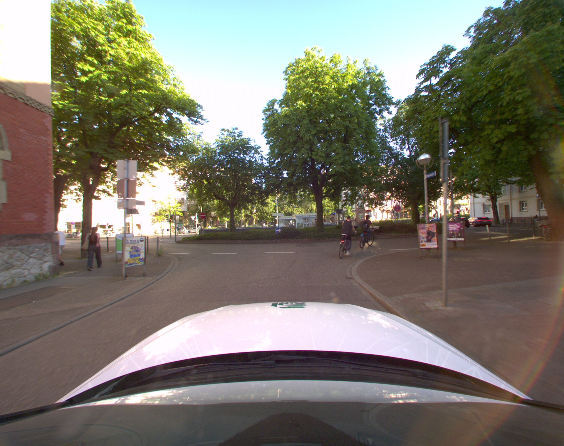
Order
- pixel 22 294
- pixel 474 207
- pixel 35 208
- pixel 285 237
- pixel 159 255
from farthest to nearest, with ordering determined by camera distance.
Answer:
pixel 474 207, pixel 285 237, pixel 159 255, pixel 35 208, pixel 22 294

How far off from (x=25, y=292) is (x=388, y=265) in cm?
994

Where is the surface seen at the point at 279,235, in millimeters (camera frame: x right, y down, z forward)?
(-532, 1129, 17667)

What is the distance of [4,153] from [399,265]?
11637 mm

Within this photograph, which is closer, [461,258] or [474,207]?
[461,258]

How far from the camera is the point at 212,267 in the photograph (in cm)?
761

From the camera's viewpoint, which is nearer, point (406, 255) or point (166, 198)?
point (406, 255)

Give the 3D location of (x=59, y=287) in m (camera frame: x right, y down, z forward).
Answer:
(-5.95, 1.69, 5.54)

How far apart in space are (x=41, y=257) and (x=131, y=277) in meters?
2.58

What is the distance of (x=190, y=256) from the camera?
11.0m

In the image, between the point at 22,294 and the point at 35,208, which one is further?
the point at 35,208

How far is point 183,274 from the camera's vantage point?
6.84m

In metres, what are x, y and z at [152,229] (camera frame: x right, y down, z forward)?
(-30.95, 1.78, 49.09)

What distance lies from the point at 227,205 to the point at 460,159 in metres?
19.5

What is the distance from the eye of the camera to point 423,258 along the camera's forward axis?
7544 millimetres

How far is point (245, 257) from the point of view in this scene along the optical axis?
9375 mm

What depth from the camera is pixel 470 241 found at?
1223 centimetres

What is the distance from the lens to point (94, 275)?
700 cm

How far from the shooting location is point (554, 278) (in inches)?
174

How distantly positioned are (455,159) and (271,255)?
35.0 feet

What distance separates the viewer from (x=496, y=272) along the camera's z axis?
17.0ft

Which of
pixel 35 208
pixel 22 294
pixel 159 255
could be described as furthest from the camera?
pixel 159 255

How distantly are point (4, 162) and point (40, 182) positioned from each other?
93 cm
